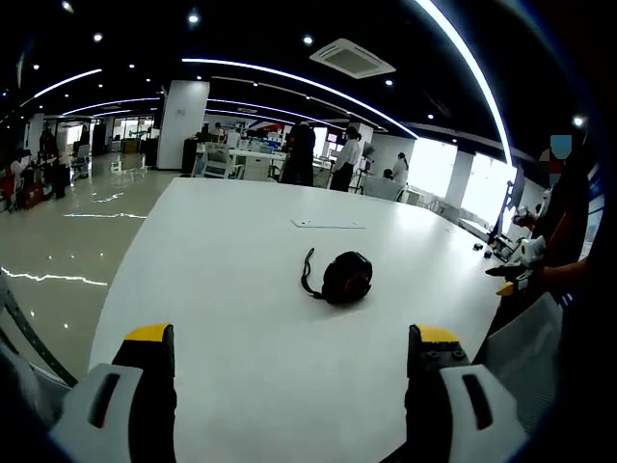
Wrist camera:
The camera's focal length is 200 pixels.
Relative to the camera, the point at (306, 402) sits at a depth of 163mm.
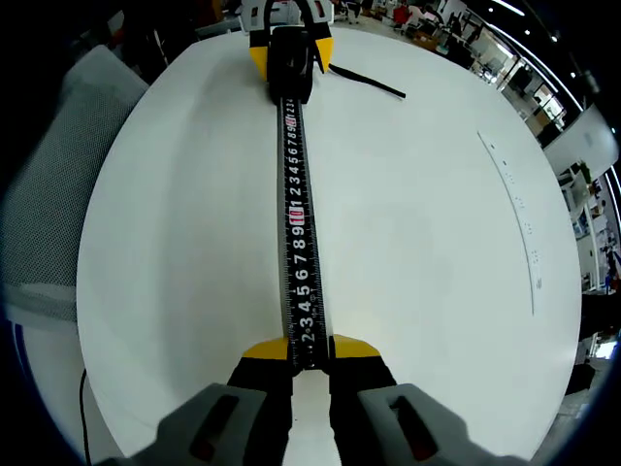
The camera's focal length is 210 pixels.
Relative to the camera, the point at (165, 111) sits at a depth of 179mm.
